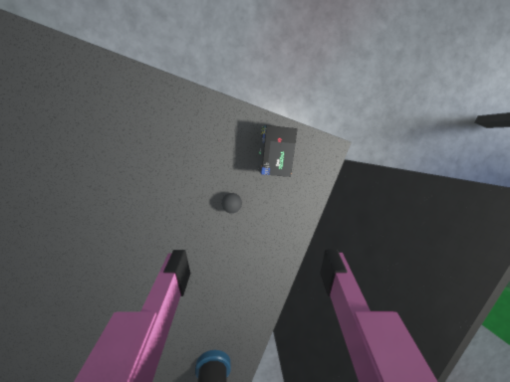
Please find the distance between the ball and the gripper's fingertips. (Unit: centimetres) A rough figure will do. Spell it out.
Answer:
twenty-nine centimetres
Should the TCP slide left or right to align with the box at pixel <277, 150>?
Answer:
right
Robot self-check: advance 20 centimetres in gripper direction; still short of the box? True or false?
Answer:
true
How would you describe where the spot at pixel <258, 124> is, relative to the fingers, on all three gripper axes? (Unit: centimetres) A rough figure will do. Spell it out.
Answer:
one centimetre to the right, one centimetre up, thirty-five centimetres forward
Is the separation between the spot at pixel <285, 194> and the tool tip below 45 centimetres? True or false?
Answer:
true
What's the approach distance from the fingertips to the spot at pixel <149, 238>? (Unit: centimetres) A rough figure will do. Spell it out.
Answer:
twenty-six centimetres
